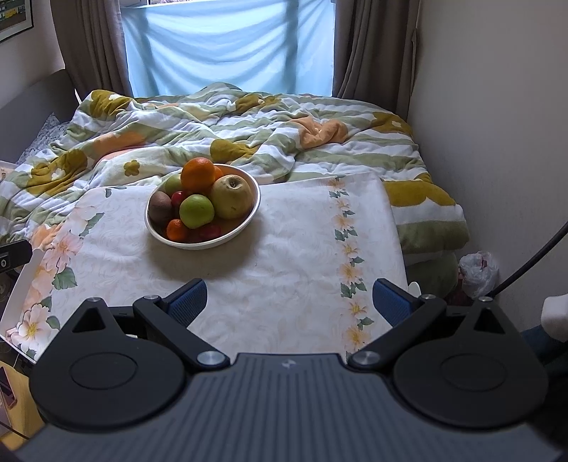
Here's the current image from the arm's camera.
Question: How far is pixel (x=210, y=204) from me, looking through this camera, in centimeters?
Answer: 38 cm

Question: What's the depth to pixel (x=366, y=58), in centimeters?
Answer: 117 cm

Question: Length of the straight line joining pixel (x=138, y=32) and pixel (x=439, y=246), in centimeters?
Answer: 187 cm

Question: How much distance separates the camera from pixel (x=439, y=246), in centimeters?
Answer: 56 cm

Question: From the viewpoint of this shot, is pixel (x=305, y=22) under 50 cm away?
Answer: no

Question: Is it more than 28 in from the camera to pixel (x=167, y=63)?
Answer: yes

